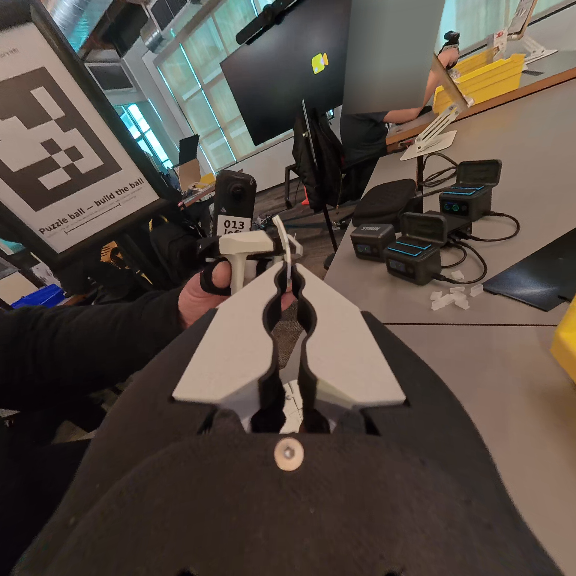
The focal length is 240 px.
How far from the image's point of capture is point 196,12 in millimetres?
3467

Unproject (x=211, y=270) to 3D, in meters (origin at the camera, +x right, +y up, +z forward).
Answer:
(-0.071, 0.016, 0.226)

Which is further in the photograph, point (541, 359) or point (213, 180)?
point (213, 180)

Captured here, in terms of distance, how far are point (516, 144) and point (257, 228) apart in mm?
2983

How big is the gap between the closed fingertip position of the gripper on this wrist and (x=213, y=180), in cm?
328.0

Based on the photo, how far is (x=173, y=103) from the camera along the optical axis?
4775 mm

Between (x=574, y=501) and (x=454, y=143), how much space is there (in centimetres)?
103.5

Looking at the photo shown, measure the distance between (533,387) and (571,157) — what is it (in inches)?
22.65

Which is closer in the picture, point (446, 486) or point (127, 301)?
point (446, 486)

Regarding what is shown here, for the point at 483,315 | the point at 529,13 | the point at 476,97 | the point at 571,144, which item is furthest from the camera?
the point at 529,13

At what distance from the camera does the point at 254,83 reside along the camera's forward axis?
2971 mm

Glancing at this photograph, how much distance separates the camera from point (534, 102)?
86.4cm

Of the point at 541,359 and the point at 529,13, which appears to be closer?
the point at 541,359

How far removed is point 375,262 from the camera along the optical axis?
0.476m

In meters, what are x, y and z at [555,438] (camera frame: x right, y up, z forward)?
(0.200, -0.112, 0.181)

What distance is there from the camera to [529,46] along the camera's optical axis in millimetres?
1317

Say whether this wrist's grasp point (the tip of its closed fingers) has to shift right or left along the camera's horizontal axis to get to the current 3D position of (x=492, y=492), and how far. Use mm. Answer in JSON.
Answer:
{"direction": "right", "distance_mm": 40}

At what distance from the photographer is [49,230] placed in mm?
412

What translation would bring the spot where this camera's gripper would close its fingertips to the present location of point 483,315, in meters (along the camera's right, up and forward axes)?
(0.238, -0.049, 0.143)

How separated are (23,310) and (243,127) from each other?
17.638ft

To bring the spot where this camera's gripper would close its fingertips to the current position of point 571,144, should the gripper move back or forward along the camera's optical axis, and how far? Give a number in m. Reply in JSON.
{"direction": "forward", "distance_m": 0.378}

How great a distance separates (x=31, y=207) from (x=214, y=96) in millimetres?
5417

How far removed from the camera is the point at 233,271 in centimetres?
19.4

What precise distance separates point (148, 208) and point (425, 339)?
0.520 metres

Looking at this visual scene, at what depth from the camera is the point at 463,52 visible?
3.226m

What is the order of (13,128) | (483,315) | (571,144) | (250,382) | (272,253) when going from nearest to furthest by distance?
(250,382)
(272,253)
(483,315)
(13,128)
(571,144)

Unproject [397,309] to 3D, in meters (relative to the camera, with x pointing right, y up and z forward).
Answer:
(0.161, -0.031, 0.357)
